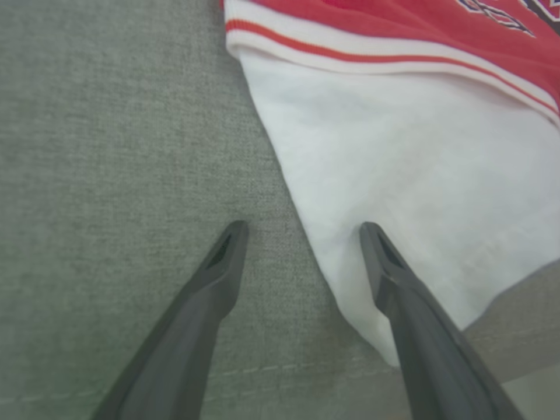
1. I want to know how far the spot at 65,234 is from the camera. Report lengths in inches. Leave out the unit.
3
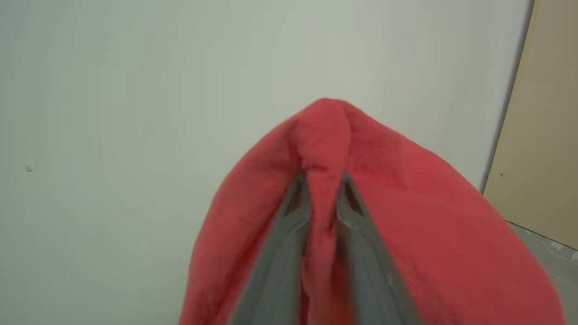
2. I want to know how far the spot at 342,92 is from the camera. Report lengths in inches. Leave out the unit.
20
